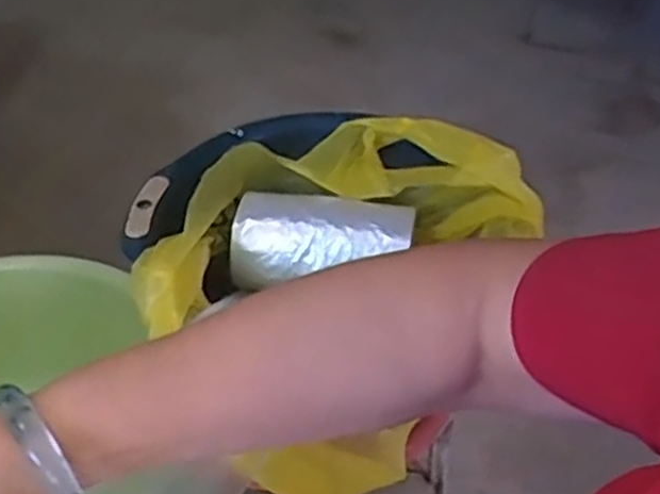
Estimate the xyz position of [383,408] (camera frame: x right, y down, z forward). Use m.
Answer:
(0.024, 0.073, 0.363)

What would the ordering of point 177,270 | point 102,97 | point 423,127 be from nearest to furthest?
point 177,270
point 423,127
point 102,97

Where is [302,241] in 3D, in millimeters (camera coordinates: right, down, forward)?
(-24, -5, 703)

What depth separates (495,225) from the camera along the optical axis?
66.4 centimetres

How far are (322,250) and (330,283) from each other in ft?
1.113

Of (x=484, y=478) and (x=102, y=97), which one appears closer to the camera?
(x=484, y=478)

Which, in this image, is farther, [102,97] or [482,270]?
[102,97]

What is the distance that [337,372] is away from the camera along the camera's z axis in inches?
13.73

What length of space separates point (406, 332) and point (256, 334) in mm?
65

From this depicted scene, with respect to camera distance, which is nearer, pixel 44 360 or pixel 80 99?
pixel 44 360

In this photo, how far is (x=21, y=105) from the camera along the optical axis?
1623 millimetres

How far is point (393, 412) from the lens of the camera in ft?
1.200

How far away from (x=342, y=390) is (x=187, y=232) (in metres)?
0.341

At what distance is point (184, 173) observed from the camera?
72.8 cm

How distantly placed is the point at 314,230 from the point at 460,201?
0.131 metres

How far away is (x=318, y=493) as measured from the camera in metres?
0.555

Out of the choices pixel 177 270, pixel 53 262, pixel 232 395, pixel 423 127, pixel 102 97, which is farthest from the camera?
pixel 102 97

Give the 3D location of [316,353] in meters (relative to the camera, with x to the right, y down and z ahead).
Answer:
(-0.006, 0.046, 0.344)

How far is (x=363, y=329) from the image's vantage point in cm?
34.7

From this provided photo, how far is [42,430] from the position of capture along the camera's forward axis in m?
0.313

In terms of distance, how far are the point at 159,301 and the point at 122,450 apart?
0.256m

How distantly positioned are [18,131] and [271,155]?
43.09 inches

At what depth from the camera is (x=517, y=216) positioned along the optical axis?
659 mm
